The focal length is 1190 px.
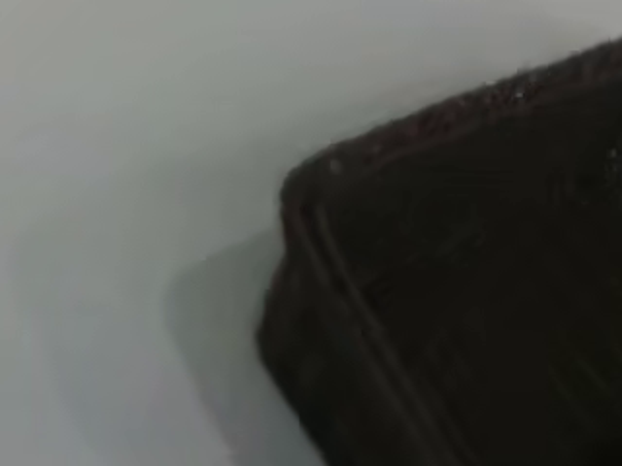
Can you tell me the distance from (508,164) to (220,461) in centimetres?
17.7

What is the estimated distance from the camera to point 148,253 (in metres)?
0.497

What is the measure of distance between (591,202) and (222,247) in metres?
0.192

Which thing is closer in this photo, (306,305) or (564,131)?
(306,305)

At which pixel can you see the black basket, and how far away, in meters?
(570,327), 0.550 meters

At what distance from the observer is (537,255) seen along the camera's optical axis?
561 mm

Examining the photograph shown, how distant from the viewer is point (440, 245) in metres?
0.539

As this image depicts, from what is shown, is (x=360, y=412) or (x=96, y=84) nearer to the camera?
(x=360, y=412)

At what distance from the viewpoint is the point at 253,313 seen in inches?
19.82

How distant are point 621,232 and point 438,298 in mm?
116

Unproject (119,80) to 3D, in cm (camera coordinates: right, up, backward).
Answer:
(-8.6, 6.8, -53.4)

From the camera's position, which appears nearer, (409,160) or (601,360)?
(409,160)

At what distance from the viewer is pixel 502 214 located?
561mm

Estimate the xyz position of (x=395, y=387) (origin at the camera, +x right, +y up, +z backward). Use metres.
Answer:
(0.028, -0.052, -0.398)

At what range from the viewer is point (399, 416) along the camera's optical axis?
0.396 meters

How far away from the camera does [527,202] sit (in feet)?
1.872

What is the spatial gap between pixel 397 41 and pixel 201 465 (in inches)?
10.16

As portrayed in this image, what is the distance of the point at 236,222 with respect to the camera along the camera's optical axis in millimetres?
522
